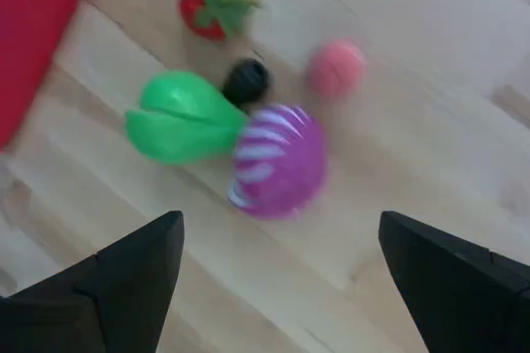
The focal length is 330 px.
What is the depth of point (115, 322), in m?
0.063
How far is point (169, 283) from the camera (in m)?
0.090
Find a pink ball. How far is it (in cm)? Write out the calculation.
Location: (335, 68)
Edges: (320, 48), (349, 93)
Size in pixels = √((349 − 320)² + (93 − 48)²) = 54 px
True size ≈ 2.6 cm
Depth = focal length × true size / size in pixels = 330 × 2.6 / 54 = 15.9 cm
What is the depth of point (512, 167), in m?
0.168
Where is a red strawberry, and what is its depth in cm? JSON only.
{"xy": [211, 7], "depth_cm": 16.5}
